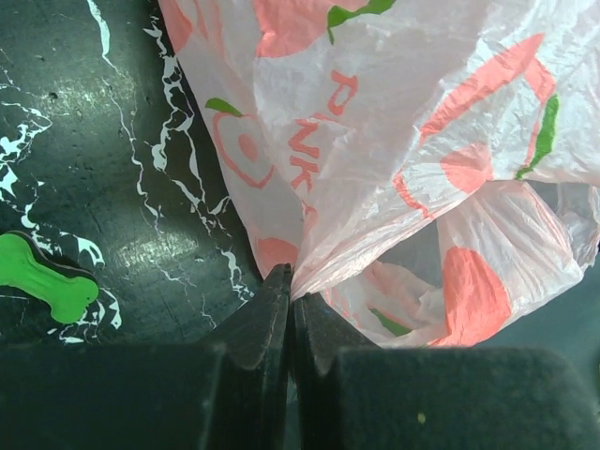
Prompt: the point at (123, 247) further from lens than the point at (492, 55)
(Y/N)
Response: Y

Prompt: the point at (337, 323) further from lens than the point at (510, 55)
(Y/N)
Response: N

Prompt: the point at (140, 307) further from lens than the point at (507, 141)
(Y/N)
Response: Y

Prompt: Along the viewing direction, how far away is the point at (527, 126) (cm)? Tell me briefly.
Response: It's 14.1 cm away.

